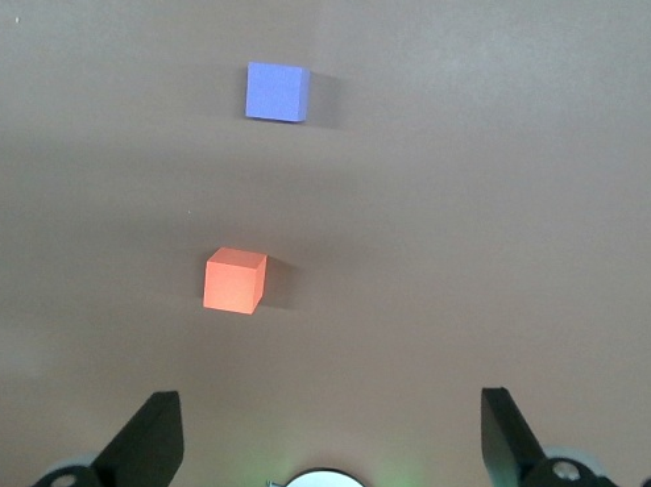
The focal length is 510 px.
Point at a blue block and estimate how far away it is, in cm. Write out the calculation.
Position in the image: (278, 88)
Opposite edges: (247, 89), (307, 95)
Size in pixels = sqrt((307 - 247)**2 + (95 - 89)**2) = 60 px
Real size ~ 6.7 cm
Depth = focal length * real size / size in pixels = 510 * 6.7 / 60 = 57.0 cm
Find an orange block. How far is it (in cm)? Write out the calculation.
Position in the image: (235, 277)
Opposite edges: (230, 311), (238, 250)
Size in pixels = sqrt((238 - 230)**2 + (311 - 250)**2) = 62 px
Real size ~ 7.8 cm
Depth = focal length * real size / size in pixels = 510 * 7.8 / 62 = 64.2 cm
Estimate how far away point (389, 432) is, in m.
0.729
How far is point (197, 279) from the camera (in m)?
0.689
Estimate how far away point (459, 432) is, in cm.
72.2
